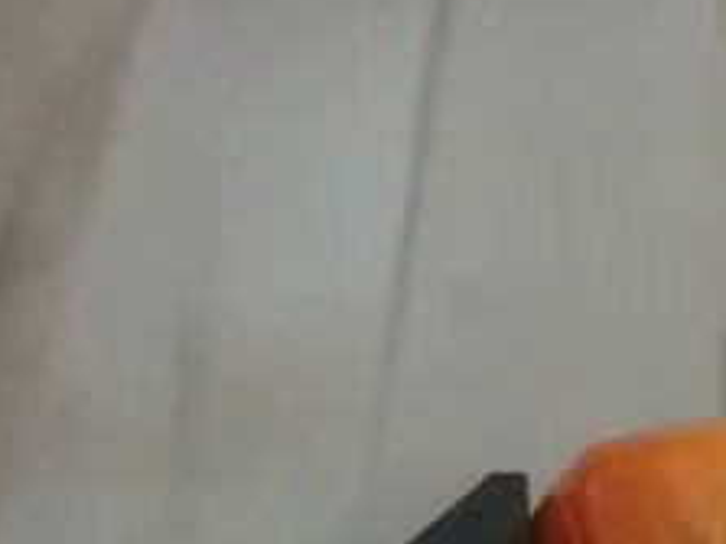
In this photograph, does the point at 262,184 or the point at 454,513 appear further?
the point at 262,184

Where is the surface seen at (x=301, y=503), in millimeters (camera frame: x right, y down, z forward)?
(-7, 28, 130)

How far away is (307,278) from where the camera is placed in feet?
0.479

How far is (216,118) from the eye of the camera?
161 millimetres

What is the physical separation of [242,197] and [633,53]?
0.061 metres

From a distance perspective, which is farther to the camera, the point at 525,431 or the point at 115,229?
the point at 115,229

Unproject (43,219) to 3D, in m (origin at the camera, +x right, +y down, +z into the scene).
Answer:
(-0.042, -0.007, 0.157)

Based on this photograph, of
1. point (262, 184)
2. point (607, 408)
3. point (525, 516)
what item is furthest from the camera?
point (262, 184)

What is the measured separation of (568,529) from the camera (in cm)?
9.1

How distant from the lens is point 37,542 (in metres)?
0.134

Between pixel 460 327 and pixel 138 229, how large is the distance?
0.047 metres

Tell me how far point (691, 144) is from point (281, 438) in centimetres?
6.9

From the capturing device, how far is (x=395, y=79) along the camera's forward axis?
160mm

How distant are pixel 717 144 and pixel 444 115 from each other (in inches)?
1.56

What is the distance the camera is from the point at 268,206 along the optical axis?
153 millimetres

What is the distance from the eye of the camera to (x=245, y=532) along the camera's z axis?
130 mm

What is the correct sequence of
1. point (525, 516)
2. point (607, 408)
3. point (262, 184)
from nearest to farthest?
point (525, 516), point (607, 408), point (262, 184)

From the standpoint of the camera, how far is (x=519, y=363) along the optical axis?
0.134m

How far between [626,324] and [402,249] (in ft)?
0.105

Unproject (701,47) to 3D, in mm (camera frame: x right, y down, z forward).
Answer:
(51, -34, 154)

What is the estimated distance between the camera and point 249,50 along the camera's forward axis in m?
0.167

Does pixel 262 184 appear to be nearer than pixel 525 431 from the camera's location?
No

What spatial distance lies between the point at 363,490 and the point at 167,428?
0.086 ft
